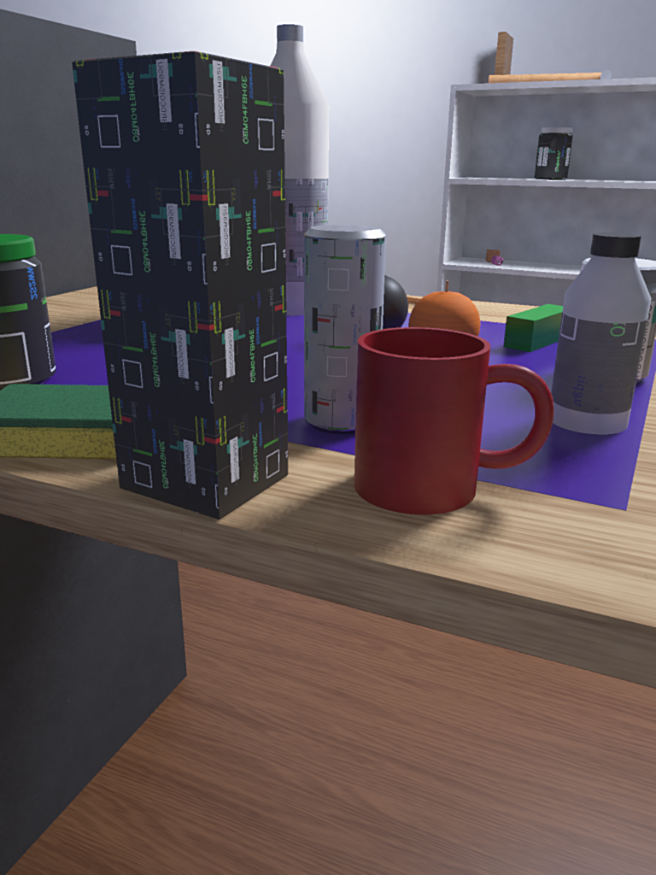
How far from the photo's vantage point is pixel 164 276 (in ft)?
1.069

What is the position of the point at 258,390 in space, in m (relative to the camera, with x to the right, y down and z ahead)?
(-0.037, -0.025, 0.367)

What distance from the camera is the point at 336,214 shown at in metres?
3.371

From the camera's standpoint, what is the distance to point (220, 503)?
357 mm

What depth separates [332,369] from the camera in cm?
45.4

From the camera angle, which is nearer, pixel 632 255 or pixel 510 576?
pixel 510 576

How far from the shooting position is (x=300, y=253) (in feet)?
2.659

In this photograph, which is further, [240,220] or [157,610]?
[157,610]

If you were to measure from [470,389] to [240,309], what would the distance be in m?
0.121

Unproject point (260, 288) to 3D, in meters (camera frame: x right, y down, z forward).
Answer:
(-0.034, -0.076, 0.351)

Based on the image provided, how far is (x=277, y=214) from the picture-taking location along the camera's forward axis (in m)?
0.350

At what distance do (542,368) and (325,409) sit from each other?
262mm

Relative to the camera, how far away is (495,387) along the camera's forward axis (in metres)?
0.578

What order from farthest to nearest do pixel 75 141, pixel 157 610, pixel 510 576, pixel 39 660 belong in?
pixel 157 610 > pixel 39 660 > pixel 75 141 > pixel 510 576

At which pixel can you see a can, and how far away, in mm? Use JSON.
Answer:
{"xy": [339, 318], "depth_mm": 441}

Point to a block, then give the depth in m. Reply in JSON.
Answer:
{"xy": [533, 328], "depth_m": 0.676}

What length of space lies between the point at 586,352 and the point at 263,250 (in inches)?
9.43

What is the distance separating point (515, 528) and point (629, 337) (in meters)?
0.182

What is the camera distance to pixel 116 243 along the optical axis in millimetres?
335
